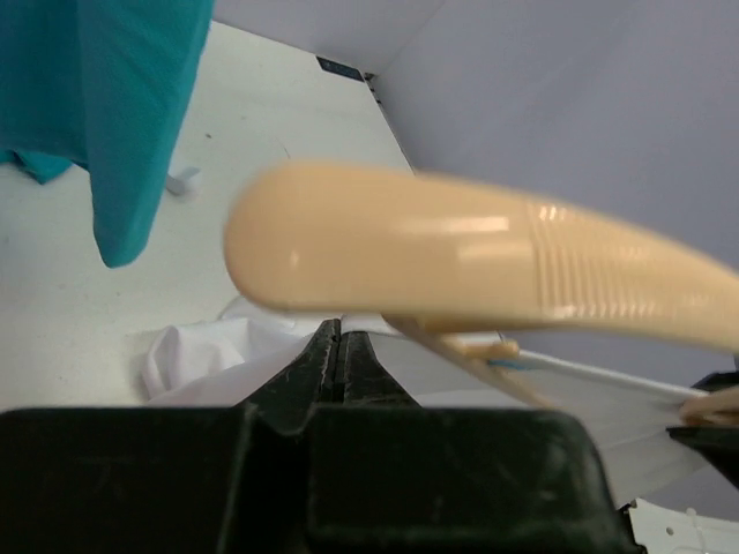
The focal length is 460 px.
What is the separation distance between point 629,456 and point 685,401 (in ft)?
0.139

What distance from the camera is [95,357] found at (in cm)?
35.2

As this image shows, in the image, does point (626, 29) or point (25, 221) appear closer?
point (25, 221)

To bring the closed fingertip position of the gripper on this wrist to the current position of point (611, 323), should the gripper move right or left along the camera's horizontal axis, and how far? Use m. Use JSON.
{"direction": "right", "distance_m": 0.056}

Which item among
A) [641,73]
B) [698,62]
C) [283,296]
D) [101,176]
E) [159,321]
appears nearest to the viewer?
[283,296]

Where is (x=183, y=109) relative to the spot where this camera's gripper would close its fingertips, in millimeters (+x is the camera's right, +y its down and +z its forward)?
(-64, -84, 25)

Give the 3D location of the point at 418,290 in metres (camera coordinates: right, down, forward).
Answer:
(0.010, 0.002, 0.081)

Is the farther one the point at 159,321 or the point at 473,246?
the point at 159,321

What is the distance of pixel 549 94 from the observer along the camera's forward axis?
27.97 inches

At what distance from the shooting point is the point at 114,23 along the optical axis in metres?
0.149

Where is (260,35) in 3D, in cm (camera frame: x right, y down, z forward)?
(-15.9, -38.8, 70.9)

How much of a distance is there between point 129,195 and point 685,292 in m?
0.187

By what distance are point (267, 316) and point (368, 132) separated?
0.452 meters

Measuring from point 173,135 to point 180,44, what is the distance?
3.5 centimetres

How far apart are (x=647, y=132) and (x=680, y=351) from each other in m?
0.314

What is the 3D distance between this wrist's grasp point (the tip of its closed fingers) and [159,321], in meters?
0.304

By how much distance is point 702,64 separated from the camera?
0.583 meters

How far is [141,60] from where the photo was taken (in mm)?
155

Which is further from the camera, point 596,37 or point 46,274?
point 596,37

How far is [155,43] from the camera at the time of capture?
0.153m

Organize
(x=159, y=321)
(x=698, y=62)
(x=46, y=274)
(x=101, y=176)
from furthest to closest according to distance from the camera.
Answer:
(x=698, y=62), (x=159, y=321), (x=46, y=274), (x=101, y=176)

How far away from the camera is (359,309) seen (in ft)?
0.262

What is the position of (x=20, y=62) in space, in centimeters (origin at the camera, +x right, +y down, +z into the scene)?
(-14.2, -9.1, 18.7)

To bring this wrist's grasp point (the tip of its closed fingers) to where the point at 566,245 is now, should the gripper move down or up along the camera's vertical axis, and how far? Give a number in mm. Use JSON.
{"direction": "up", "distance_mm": 24}

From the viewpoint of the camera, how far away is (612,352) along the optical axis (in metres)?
0.697

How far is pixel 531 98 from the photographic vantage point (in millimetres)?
729

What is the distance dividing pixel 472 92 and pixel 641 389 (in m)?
0.707
